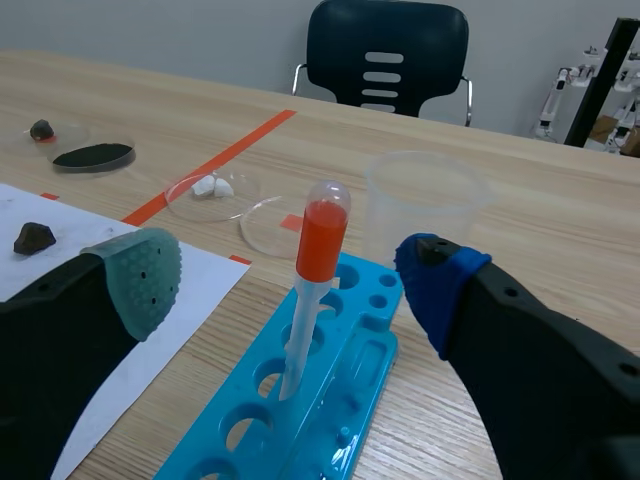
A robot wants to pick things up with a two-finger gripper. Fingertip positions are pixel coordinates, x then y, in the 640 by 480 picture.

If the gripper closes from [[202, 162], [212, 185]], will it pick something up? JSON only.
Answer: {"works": false, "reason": "finger_hits_object"}

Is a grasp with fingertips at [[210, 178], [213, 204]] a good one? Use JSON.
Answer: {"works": true}

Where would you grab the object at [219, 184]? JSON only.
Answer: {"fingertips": [[196, 176], [201, 210]]}

